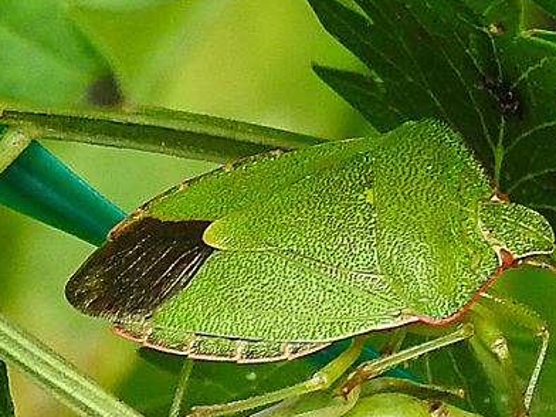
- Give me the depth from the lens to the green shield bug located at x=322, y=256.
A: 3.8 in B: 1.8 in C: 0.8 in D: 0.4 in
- B: 1.8 in
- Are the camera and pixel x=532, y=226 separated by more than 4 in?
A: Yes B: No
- B: No
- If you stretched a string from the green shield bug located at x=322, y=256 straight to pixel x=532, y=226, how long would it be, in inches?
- 0.2 in
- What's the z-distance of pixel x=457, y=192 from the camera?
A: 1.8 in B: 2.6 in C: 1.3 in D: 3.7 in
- A: 1.8 in
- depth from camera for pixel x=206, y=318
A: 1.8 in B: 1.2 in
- A: 1.8 in
